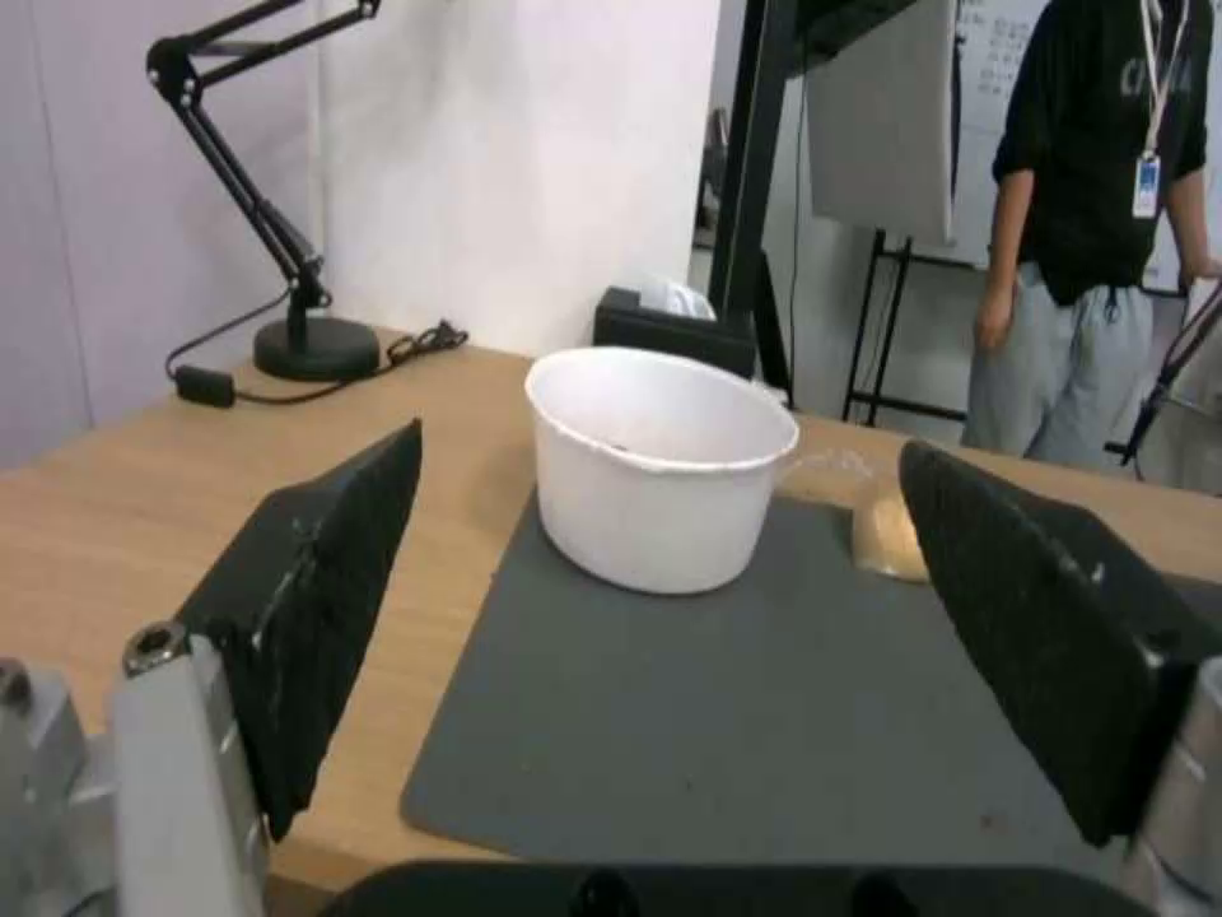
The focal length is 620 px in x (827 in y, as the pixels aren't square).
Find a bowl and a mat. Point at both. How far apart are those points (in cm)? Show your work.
Bowl: at (656, 465), depth ≈ 41.7 cm
Mat: at (713, 713), depth ≈ 38.5 cm
Offset across the image ≈ 12.0 cm
Depth offset = 41.7 - 38.5 = 3.2 cm
Distance = √(offset across the image² + depth offset²) = √(12.0² + 3.2²) = 12.4 cm
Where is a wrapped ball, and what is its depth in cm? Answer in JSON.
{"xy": [889, 535], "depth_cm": 53.4}
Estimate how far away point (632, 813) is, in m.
0.324
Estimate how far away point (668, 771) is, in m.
0.348
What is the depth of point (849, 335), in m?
2.907
